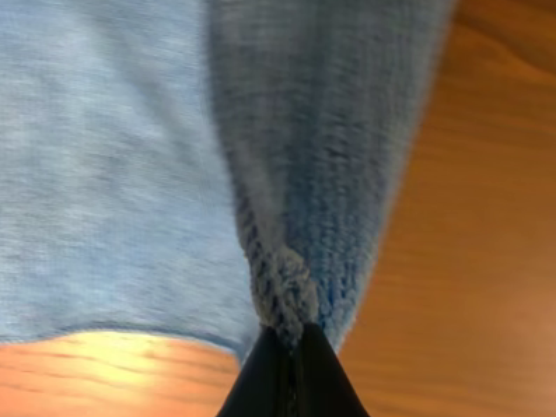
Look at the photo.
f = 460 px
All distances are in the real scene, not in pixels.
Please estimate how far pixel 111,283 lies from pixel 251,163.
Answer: approximately 3 inches
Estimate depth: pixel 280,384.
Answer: approximately 3 inches
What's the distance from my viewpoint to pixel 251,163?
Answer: approximately 7 inches
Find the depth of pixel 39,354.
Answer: approximately 8 inches
